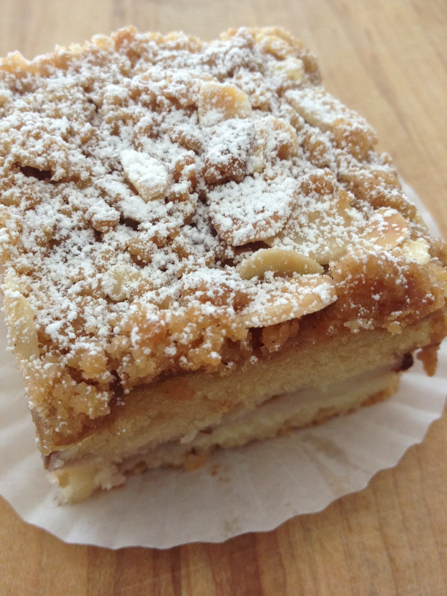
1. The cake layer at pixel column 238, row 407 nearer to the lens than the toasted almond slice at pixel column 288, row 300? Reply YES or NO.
NO.
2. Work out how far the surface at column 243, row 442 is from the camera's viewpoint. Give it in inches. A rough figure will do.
6in.
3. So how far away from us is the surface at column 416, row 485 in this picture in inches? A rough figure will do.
6in.
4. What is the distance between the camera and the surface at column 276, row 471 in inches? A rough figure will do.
6in.
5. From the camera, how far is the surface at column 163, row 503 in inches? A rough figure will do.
5in.
